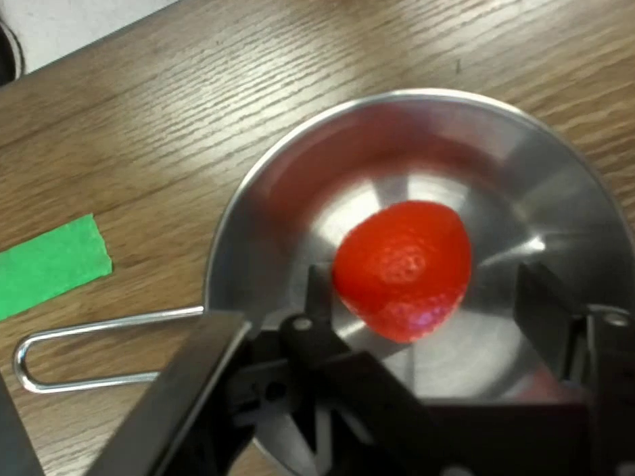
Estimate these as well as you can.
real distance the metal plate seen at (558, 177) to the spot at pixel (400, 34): 8 cm.
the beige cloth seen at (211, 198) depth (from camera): Not visible.
